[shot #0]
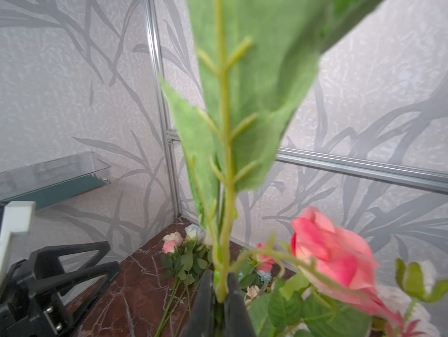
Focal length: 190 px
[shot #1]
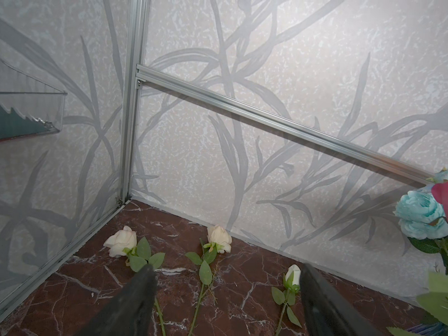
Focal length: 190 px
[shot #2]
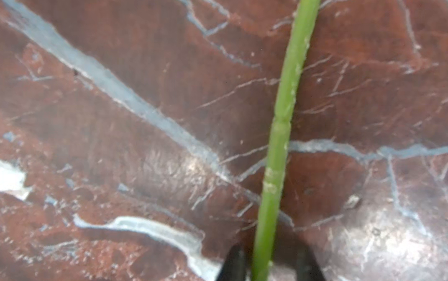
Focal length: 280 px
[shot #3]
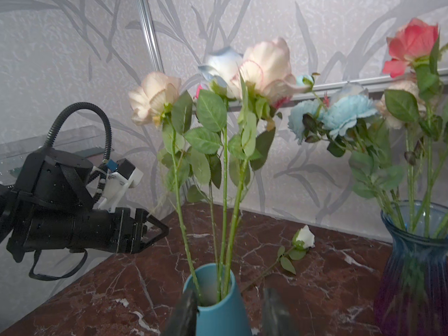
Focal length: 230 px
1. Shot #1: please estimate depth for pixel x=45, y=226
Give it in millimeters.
432
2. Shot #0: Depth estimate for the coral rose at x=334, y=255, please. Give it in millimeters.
145
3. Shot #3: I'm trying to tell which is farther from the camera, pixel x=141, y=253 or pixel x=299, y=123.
pixel x=141, y=253
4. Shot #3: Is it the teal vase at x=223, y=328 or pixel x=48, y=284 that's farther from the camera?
pixel x=48, y=284
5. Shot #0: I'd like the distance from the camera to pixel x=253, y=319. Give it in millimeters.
201
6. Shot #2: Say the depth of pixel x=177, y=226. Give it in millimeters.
106
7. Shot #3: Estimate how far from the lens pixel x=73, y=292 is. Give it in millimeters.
646
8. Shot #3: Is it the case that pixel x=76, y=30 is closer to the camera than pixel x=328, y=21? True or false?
false
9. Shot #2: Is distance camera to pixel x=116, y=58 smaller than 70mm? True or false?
false
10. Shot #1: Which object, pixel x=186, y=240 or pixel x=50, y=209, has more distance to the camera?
pixel x=186, y=240
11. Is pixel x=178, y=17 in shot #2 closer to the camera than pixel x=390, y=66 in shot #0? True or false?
true
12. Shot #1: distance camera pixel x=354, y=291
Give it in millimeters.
600
